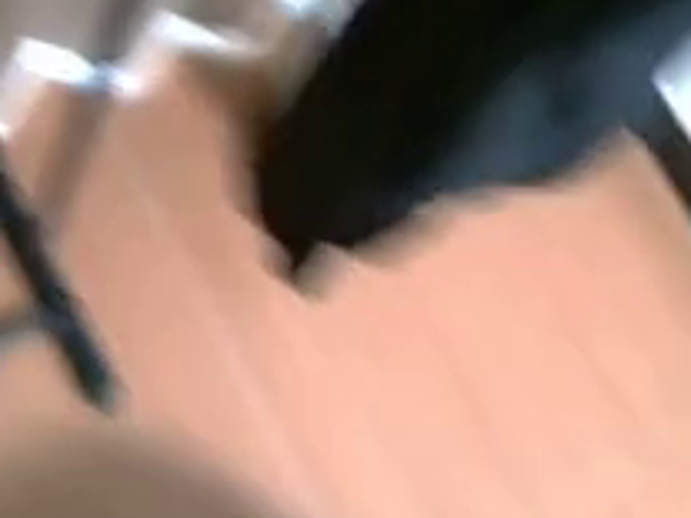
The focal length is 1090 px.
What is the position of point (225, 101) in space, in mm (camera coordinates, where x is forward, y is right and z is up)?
(1492, -165, 215)

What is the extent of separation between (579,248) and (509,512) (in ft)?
1.426

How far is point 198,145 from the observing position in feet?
4.739

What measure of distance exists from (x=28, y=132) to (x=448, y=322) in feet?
1.981

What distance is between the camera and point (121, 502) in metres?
1.204

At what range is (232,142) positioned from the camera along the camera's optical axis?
1479mm

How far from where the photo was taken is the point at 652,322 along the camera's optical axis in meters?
1.642

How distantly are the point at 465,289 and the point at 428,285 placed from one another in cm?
5.8

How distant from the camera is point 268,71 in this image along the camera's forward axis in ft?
5.076

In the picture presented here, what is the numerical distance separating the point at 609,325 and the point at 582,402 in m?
0.137

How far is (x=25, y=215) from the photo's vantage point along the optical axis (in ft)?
4.202

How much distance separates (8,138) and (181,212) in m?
0.234

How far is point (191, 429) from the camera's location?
1.275 metres

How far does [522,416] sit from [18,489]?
2.191 feet

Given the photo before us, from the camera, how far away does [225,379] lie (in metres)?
1.319

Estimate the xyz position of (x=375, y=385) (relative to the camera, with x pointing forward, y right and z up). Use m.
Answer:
(1.403, 0.036, -0.161)

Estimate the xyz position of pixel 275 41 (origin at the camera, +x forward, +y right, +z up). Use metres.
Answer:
(1.532, -0.100, 0.303)

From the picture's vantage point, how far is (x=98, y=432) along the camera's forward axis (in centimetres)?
122.6
